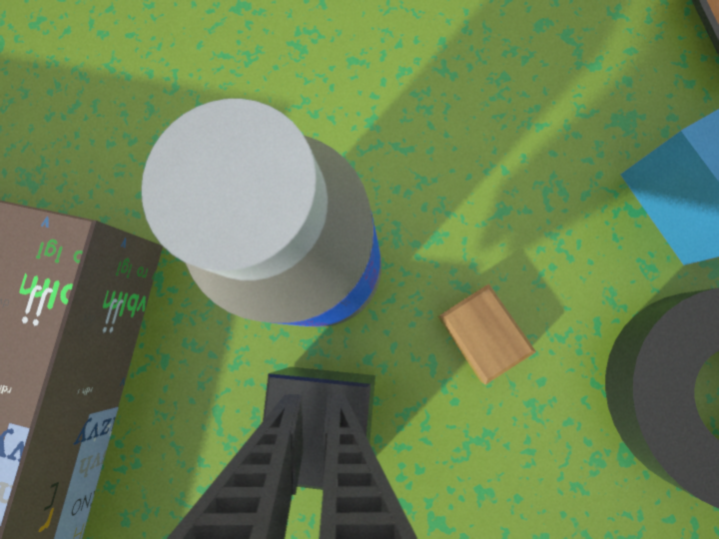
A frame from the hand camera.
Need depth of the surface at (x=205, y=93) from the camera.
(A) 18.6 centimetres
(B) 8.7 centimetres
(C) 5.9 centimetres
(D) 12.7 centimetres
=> A
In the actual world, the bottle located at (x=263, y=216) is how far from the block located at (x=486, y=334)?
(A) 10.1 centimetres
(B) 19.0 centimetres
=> A
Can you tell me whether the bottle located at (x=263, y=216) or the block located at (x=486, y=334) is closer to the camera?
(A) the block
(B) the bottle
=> B
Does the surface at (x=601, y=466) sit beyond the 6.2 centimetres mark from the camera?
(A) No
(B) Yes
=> B
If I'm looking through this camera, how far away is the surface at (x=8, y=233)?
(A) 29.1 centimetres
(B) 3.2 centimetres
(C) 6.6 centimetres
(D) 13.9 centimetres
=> D
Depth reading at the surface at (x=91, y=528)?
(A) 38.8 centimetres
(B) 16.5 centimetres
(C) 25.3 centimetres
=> B
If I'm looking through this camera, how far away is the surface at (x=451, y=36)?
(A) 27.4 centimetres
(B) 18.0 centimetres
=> B
